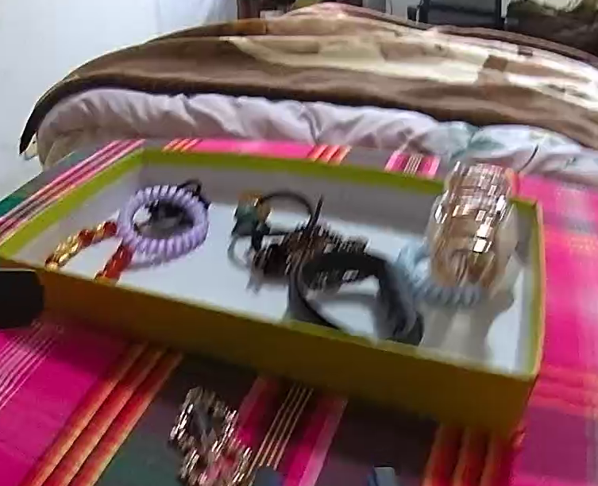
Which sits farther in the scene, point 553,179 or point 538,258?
point 553,179

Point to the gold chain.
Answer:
[209,440]

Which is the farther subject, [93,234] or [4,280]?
[93,234]

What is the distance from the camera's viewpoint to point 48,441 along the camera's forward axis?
0.555 ft

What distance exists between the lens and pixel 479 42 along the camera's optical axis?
158.4 centimetres

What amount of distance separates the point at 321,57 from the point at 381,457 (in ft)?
3.17

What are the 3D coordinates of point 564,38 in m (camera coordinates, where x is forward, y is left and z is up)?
(1.984, -1.232, 1.073)

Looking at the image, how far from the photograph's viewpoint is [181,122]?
29.62 inches

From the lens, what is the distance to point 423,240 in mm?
283

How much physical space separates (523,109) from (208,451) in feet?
2.67

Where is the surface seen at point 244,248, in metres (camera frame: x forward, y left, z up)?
(0.280, 0.031, -0.003)

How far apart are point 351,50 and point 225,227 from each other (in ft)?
2.83

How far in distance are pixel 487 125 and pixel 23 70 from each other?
1453mm

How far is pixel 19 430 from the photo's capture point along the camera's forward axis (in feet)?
0.57

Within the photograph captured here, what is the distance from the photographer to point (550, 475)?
146 millimetres

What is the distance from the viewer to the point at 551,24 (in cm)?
203.4

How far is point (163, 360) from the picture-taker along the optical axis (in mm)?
208

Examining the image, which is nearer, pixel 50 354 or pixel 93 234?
pixel 50 354
